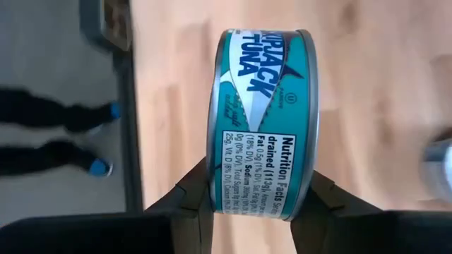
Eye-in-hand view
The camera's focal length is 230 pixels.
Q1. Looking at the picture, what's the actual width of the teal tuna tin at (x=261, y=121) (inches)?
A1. It measures about 1.3in.

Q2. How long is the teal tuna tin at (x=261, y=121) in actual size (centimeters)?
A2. It measures roughly 6.7cm.

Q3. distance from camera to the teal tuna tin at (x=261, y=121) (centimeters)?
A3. Its depth is about 7.0cm.

